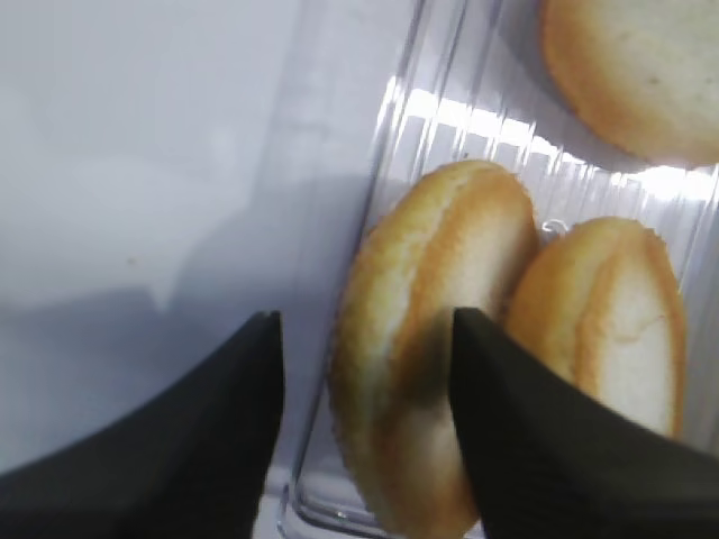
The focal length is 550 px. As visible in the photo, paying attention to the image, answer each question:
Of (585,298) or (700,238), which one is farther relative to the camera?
(700,238)

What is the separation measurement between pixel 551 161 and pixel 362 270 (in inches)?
3.90

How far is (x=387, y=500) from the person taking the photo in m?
0.120

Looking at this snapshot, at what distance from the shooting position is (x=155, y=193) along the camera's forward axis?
18.4 cm

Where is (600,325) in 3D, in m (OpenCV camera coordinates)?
(0.054, 0.018, 0.125)

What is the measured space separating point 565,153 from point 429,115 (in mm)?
47

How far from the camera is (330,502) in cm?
19.1

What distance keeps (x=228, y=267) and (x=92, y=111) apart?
0.067 metres

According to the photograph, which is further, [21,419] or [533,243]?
[21,419]

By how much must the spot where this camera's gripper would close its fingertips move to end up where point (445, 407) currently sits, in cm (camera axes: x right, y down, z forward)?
(1.8, 0.9, 0.2)

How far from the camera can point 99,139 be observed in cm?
18.2

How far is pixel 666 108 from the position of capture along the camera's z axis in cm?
15.8

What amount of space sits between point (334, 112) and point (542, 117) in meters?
0.069

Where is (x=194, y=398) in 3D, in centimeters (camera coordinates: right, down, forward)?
(-2.4, 2.3, 8.2)

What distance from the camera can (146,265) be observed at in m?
0.185

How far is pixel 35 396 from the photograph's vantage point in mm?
187

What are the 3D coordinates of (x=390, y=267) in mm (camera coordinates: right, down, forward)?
(6, 5, 113)

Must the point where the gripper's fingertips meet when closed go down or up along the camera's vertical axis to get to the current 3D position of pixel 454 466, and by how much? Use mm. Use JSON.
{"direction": "down", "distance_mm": 23}

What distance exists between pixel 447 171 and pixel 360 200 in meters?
0.058

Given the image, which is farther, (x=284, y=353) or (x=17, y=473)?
(x=284, y=353)

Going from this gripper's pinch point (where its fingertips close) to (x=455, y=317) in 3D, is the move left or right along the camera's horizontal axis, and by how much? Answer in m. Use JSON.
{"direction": "right", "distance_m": 0.019}

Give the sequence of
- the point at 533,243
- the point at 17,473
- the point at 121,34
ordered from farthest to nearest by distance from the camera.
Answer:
the point at 121,34 → the point at 533,243 → the point at 17,473

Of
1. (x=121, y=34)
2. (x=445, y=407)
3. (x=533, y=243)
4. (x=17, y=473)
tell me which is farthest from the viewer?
(x=121, y=34)

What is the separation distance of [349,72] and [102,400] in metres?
0.138

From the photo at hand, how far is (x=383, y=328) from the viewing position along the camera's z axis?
0.111 metres

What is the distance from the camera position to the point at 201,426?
0.073 m

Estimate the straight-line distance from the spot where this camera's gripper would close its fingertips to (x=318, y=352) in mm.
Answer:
69
